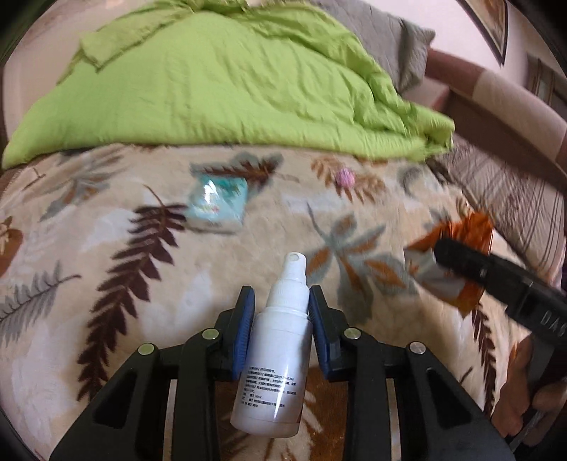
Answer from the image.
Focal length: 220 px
Query: Tell me how far into the scene the spot at (215,361) sits, measured from the camera. Report lengths in millimeters.
Result: I'd estimate 68 mm.
Query: How much distance lies between the spot at (246,176) and the spot at (326,392), point to point? Report lengths in millimeters.
Result: Close to 266 mm.
Query: Pick the farther one: the spot at (228,250) or the spot at (341,193).
Result: The spot at (341,193) is further.
Query: Check whether the spot at (326,392) lies at a greater depth than the spot at (366,201). Reply YES or NO.
Result: NO
Query: For this image, determine the depth of the spot at (246,176). Report lengths in millimeters.
Result: Estimated at 289 mm.
Query: Camera distance of the spot at (362,171)? Report lengths in millimeters.
Result: Roughly 380 mm.
